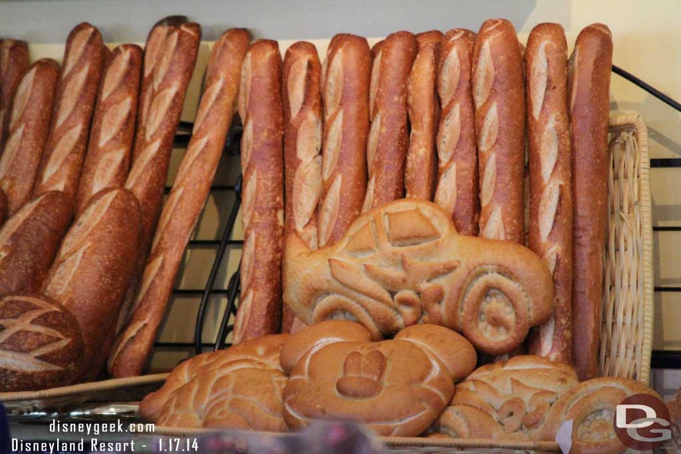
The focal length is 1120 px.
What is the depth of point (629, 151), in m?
1.68
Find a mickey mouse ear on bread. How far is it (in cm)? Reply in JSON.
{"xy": [320, 340], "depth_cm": 144.9}
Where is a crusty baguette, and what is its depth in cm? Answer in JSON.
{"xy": [590, 187], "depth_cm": 161.3}
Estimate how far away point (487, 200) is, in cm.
161.3
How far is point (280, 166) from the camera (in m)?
1.81
